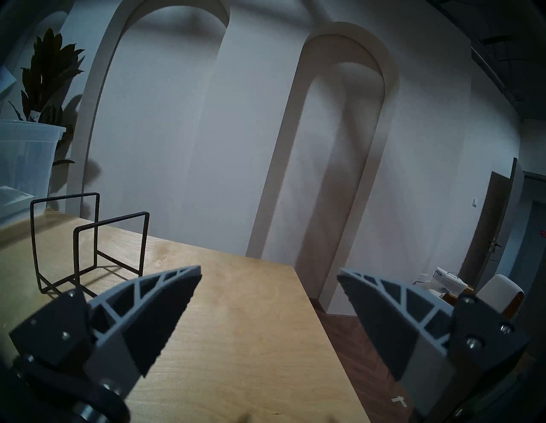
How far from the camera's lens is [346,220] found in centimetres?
175.2

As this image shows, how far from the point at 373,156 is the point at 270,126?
2.814 ft

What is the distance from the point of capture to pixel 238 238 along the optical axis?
1.43 m

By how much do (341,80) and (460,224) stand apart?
203.0cm

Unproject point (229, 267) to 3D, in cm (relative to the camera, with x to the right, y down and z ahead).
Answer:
(-9.6, 13.5, 49.1)

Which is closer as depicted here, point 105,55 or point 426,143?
point 105,55

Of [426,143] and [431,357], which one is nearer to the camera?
[431,357]

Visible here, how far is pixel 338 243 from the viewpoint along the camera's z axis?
1792 mm

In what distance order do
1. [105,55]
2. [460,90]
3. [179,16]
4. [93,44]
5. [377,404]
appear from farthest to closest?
1. [460,90]
2. [179,16]
3. [105,55]
4. [93,44]
5. [377,404]

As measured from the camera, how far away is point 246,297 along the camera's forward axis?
0.40 m

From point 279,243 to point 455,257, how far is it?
2135 millimetres

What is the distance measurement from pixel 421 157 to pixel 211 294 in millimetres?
1852

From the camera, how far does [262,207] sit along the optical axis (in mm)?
1606

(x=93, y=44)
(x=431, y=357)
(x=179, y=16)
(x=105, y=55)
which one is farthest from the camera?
(x=179, y=16)

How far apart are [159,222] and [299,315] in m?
1.41

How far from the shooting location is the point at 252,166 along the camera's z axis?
1.33 m

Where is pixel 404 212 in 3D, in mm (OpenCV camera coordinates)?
(1103, 17, 1614)

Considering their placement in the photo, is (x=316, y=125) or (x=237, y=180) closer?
(x=237, y=180)

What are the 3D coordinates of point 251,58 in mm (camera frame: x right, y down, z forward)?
(-112, -941, 1185)

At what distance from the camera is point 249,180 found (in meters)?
1.35

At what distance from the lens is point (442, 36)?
132.8 cm

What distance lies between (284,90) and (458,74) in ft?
5.54

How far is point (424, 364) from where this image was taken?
0.182ft
